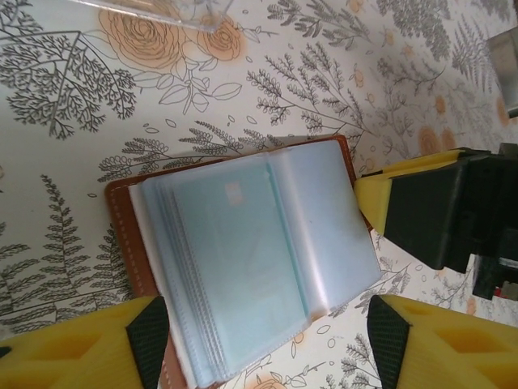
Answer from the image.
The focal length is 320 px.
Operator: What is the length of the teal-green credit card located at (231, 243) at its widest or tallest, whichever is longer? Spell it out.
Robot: four inches
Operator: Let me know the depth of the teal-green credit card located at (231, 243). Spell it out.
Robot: six inches
